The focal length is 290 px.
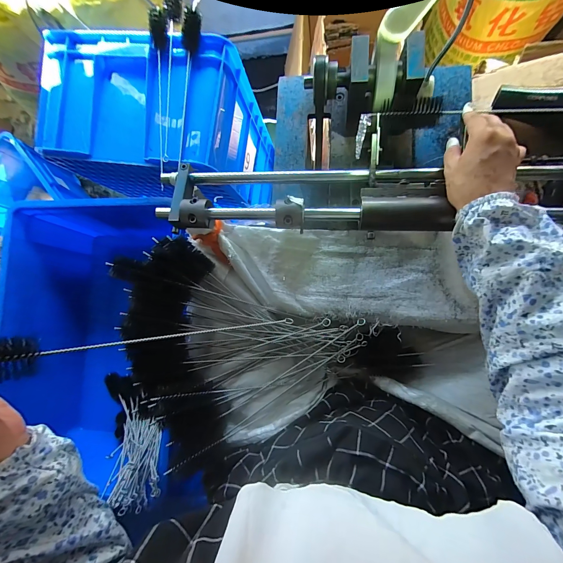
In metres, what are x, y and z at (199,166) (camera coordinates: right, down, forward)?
(-0.157, -0.220, 0.552)

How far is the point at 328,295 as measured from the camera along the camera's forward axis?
45.3cm

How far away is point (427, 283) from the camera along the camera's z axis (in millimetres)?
435

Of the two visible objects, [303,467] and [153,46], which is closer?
[303,467]

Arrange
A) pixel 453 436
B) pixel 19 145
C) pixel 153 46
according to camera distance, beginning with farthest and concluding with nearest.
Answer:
pixel 19 145 > pixel 153 46 > pixel 453 436

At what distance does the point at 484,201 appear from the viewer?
28.5 centimetres

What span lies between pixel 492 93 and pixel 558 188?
0.210 metres

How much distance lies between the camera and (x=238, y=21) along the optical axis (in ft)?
3.503

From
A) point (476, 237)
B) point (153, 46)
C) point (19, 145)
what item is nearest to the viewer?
point (476, 237)

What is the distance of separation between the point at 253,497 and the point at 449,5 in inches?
44.64

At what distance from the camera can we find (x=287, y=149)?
48.9cm

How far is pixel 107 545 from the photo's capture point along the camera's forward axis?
276 mm

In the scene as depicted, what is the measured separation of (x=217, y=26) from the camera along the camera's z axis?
104.3 centimetres

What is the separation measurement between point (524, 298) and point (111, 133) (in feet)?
2.443

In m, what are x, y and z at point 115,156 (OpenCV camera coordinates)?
(-0.346, -0.260, 0.602)

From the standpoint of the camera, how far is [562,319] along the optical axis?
23.7cm

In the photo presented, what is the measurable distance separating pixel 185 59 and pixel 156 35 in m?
0.066

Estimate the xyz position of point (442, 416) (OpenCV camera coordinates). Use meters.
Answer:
(0.225, 0.187, 0.402)

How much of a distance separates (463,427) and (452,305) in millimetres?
167

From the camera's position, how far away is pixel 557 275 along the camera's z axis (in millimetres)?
248

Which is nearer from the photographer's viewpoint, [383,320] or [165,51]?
[383,320]

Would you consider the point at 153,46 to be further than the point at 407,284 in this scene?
Yes

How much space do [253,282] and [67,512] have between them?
0.320 metres
